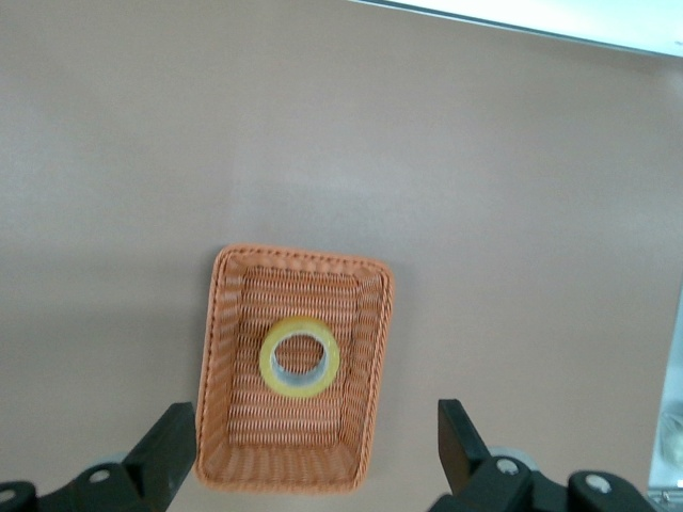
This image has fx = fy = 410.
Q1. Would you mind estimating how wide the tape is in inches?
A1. approx. 4.3 inches

